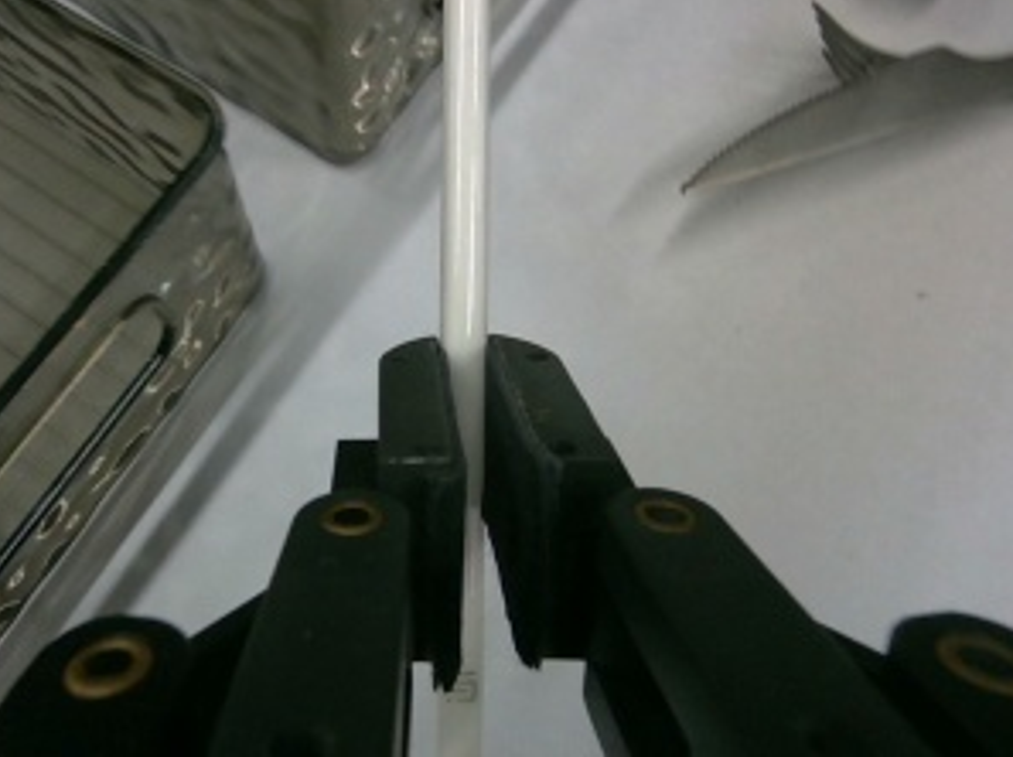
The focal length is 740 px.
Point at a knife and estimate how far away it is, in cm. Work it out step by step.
Position in the image: (936, 83)
Opposite edges: (890, 65), (908, 123)
Span in the image = sqrt((908 - 890)^2 + (123 - 65)^2) = 61 px
Actual span: about 1.8 cm
Distance from the camera = focal length * actual span / span in the image = 740 * 1.8 / 61 = 21.8 cm
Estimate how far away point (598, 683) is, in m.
0.073
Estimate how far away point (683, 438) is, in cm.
20.0
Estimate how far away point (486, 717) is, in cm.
18.1
